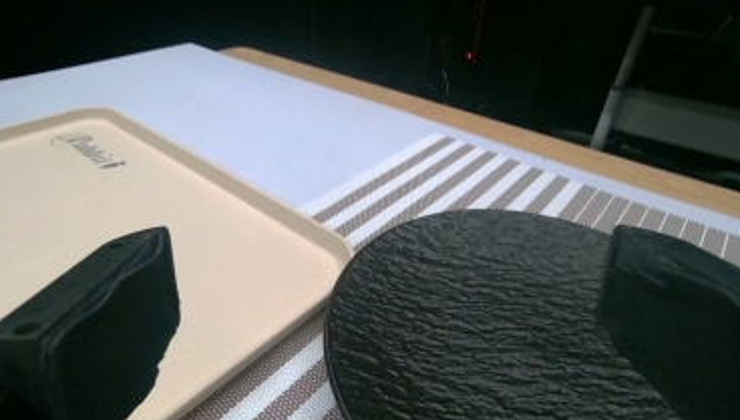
Operator: From the camera, how far is the plate located at <505, 334>? Answer in centimetres. Digits only.
Robot: 23.0
Operator: How far off is point <558, 23> from whoever took this picture? Answer in centimetres. Digits only.
Robot: 169.5
Operator: Please determine whether point <507, 260> is closer to the camera than point <336, 139>. Reply YES or NO.
Robot: YES
Operator: Given point <616, 214> and point <385, 256>, return the one closer to the camera.
Robot: point <385, 256>
Operator: What's nearer the camera in this picture, point <117, 75> or point <258, 380>?
Robot: point <258, 380>
Operator: Distance between point <507, 260> and the plate located at <505, 334> please
Answer in centimetres. Digits only.
Robot: 5.7
